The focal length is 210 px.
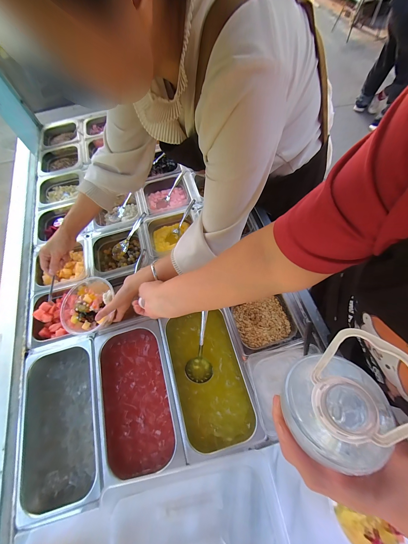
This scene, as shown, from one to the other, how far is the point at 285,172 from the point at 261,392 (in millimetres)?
514

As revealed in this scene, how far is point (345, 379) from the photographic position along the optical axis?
0.161 meters

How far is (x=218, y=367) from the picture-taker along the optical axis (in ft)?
1.800

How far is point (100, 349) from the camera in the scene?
0.545 meters

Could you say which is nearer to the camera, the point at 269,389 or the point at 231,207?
the point at 231,207

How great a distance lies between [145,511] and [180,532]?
0.073m

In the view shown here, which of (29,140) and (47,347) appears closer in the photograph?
(47,347)

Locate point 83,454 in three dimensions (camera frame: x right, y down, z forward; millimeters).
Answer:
(-287, 435, 511)

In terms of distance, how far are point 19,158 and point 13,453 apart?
94.9 centimetres

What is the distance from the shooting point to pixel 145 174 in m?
0.598

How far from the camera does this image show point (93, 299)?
0.539 meters

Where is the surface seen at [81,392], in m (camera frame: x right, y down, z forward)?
(-0.316, 0.311, 0.553)

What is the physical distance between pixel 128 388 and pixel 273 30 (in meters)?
0.693

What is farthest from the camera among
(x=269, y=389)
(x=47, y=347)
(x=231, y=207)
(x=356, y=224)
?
(x=47, y=347)

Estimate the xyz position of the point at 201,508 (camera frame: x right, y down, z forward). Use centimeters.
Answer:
(-0.5, 44.8, 40.5)

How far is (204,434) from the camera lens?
48.5cm

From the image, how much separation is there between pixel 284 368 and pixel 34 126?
1274 millimetres

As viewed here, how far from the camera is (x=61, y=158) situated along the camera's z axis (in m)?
0.907

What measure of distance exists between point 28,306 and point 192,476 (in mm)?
595

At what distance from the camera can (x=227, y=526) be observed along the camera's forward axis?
0.388 meters

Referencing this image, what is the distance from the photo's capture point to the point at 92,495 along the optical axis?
43.5 centimetres

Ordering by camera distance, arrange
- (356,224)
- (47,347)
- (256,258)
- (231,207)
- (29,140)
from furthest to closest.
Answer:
(29,140), (47,347), (231,207), (256,258), (356,224)
